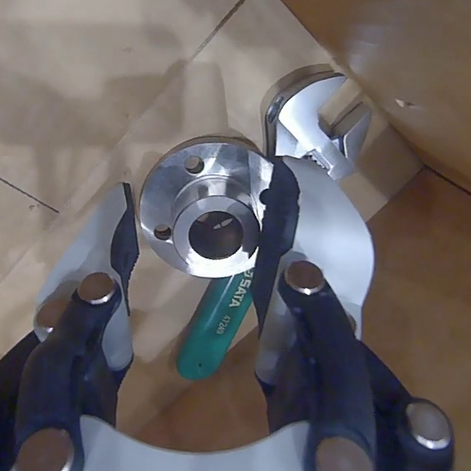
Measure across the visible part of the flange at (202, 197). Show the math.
True size ≈ 5.3 cm
Endpoints: (189, 274), (214, 135)
Size in the image = √((214 - 189)² + (274 - 135)²) = 141 px
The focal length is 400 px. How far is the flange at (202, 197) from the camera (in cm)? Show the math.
Depth = focal length × true size / size in the image = 400 × 5.3 / 141 = 15.0 cm
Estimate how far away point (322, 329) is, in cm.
7.7
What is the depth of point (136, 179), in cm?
15.2
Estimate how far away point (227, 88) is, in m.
0.142
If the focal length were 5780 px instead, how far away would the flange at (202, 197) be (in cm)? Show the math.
Depth = focal length × true size / size in the image = 5780 × 5.3 / 141 = 217.3 cm
